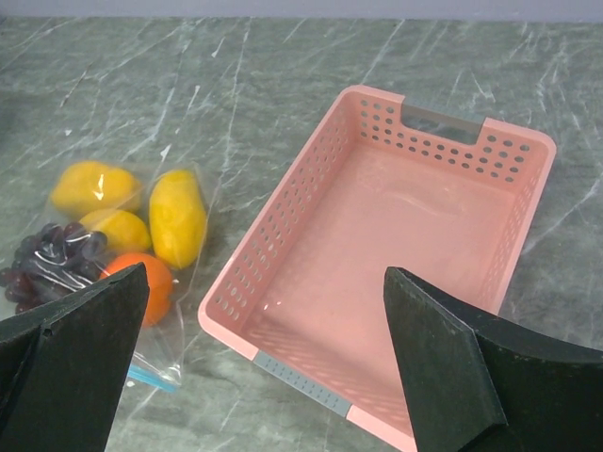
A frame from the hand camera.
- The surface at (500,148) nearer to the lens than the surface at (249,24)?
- yes
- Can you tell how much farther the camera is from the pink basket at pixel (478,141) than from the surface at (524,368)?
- Approximately 34.4 cm.
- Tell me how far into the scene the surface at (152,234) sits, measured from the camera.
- It's roughly 43.7 cm from the lens.
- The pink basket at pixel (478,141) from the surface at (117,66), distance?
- That's roughly 56.6 cm.
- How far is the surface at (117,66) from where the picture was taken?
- Roughly 65.4 cm from the viewpoint.
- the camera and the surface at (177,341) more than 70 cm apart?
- no
